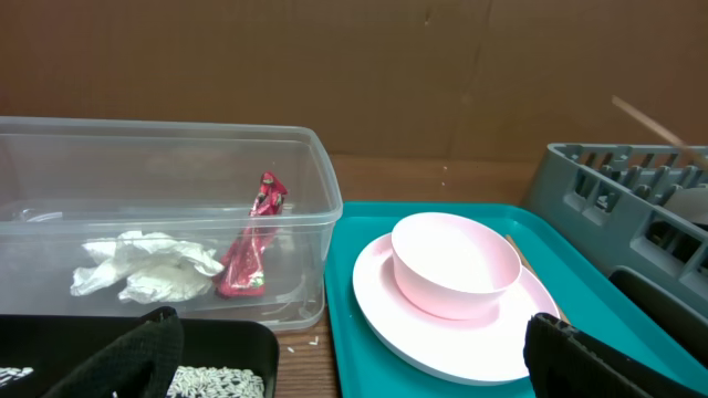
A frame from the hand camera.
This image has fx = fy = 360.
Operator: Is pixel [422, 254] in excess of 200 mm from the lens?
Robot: yes
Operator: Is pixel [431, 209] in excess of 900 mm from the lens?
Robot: no
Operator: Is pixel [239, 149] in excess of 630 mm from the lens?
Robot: no
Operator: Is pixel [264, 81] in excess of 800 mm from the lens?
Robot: no
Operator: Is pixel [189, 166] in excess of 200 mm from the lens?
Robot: yes
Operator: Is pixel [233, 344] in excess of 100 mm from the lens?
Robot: yes
